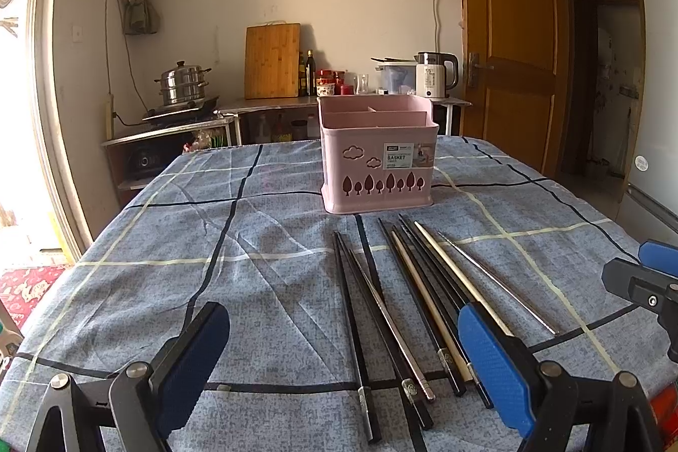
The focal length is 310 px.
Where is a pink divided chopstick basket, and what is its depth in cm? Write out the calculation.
Location: (377, 142)
Endpoints: (322, 155), (434, 151)
Span in the image = √((434 − 322)² + (155 − 151)²) = 112 px
Actual span ≈ 14.3 cm
Distance = focal length × actual span ÷ span in the image = 310 × 14.3 ÷ 112 = 39.6 cm
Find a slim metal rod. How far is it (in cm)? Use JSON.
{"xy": [489, 274], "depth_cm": 27.3}
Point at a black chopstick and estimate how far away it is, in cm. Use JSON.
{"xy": [400, 367], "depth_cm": 19.2}
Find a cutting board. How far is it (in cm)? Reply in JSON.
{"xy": [271, 47], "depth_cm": 149.8}
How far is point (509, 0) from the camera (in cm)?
118.3
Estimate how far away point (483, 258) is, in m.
0.30
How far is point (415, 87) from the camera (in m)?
1.48
